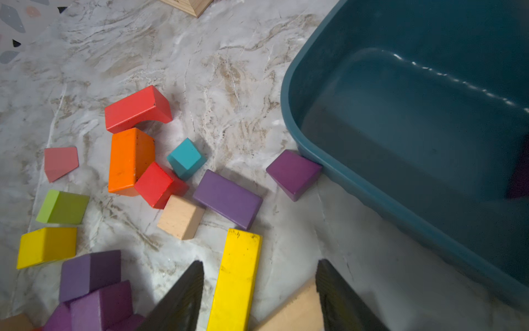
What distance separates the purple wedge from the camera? 14.8 cm
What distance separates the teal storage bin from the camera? 12.1 cm
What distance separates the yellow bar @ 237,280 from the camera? 14.9 cm
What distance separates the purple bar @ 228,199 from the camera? 16.9 cm
